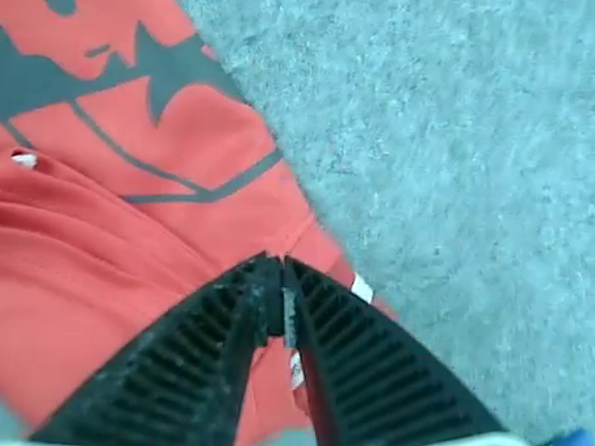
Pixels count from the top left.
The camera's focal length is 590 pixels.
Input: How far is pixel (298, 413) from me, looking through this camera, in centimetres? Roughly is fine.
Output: 25 cm
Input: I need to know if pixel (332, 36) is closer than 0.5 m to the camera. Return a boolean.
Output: true
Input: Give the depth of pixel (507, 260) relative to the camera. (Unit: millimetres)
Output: 270 mm
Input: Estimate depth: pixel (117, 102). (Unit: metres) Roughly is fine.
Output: 0.21 m
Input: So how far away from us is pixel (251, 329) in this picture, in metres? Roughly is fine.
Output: 0.12 m
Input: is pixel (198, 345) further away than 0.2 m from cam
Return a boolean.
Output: false
